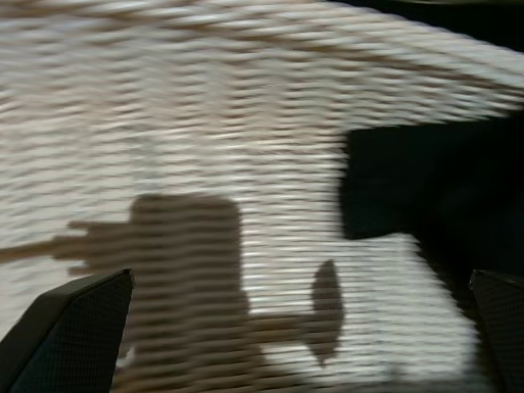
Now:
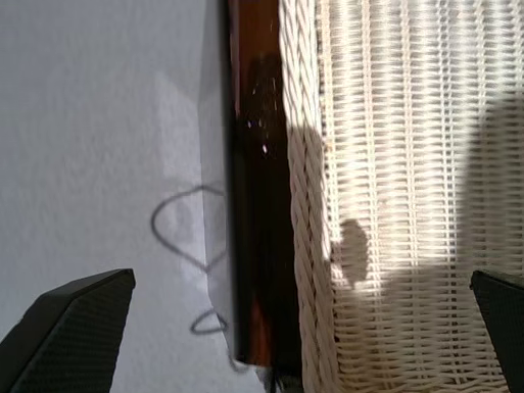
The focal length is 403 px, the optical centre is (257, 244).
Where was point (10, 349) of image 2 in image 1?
on the gripper
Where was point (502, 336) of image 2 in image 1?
on the gripper
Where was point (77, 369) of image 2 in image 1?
on the gripper
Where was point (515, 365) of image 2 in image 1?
on the gripper
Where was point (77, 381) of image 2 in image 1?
on the gripper
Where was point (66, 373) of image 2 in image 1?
on the gripper
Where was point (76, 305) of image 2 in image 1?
on the gripper
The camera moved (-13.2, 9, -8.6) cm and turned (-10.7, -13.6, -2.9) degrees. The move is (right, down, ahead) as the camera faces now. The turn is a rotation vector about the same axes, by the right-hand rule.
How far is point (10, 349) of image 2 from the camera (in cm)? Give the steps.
Match in image 1: it moves with the camera, so can't triangulate
Estimated depth: about 7.0 cm
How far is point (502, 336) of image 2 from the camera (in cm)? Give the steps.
Match in image 1: it moves with the camera, so can't triangulate
Estimated depth: about 9.3 cm
